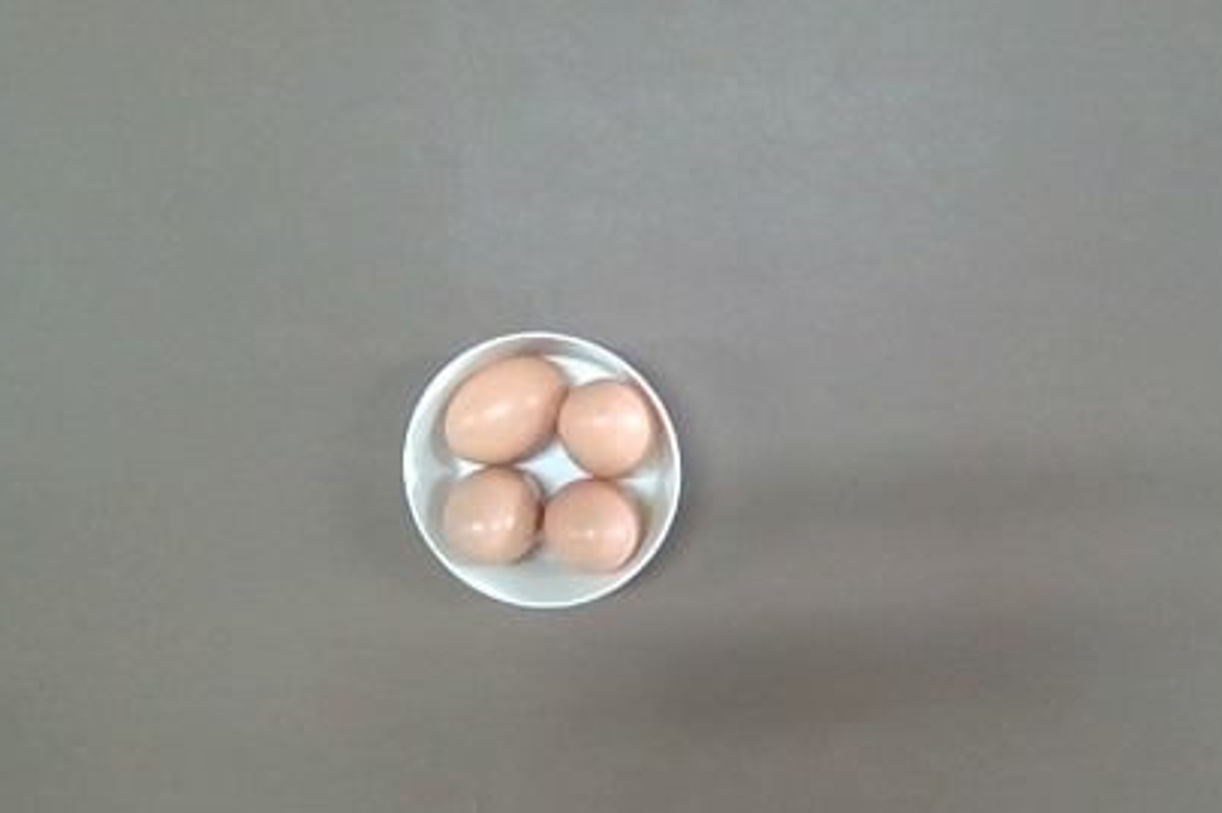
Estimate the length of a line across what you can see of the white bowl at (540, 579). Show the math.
Physical size ≈ 11.9 cm
Edges: (404, 469), (678, 469)
Size in the image = 678 − 404 = 274 px
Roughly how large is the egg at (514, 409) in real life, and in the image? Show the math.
Physical size ≈ 4.7 cm
Edges: (446, 409), (558, 409)
Size in the image = 558 − 446 = 112 px
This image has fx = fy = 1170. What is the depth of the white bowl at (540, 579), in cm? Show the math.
Depth = focal length × physical size / size in the image = 1170 × 11.9 / 274 = 50.8 cm
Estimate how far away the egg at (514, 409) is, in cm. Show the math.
Depth = focal length × physical size / size in the image = 1170 × 4.7 / 112 = 49.1 cm
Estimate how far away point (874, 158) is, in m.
0.52
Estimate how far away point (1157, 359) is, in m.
0.53
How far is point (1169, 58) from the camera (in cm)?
50.5
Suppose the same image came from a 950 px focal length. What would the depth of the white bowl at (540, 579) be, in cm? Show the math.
Depth = focal length × physical size / size in the image = 950 × 11.9 / 274 = 41.3 cm
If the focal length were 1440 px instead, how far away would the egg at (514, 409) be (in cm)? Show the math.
Depth = focal length × physical size / size in the image = 1440 × 4.7 / 112 = 60.4 cm
